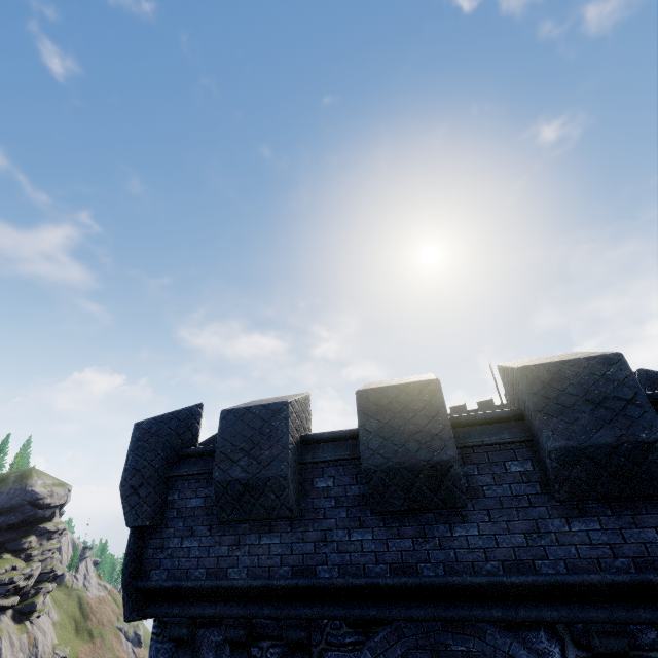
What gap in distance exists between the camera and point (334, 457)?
18.1 feet

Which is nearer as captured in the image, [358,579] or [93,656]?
[358,579]

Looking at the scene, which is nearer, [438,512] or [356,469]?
[438,512]

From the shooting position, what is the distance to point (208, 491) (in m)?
5.95

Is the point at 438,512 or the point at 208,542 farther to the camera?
the point at 208,542

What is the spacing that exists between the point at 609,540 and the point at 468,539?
5.49ft

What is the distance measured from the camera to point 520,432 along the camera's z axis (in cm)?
492

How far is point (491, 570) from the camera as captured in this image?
4348mm

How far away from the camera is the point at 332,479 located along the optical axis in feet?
17.8

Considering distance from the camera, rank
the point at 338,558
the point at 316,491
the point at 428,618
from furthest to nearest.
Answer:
the point at 316,491 → the point at 338,558 → the point at 428,618

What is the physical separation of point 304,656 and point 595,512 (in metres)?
4.54

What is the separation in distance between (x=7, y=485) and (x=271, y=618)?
88.3 m

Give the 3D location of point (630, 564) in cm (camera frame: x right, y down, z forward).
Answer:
(367, 287, 400)

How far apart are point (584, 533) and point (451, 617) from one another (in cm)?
204

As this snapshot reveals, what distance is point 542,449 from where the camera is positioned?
4.52 meters

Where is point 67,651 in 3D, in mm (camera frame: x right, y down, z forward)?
(-51695, 63680, 65000)

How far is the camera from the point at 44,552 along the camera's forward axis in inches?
2623

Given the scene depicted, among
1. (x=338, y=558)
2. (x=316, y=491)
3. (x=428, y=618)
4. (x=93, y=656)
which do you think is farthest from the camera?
(x=93, y=656)

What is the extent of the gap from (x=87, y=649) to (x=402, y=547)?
113330 millimetres

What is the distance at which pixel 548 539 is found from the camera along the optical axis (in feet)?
14.2

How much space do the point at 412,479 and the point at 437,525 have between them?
0.77 m

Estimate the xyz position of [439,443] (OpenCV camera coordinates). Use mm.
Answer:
(1592, 1651, 4738)

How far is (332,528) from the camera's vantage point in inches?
201
